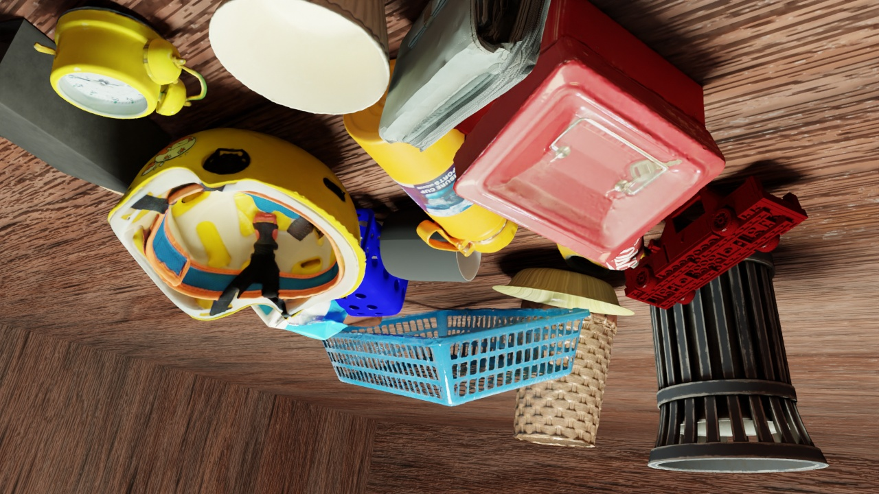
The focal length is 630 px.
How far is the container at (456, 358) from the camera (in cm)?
90.2
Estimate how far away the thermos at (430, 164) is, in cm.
56.5
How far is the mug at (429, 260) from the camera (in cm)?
72.9
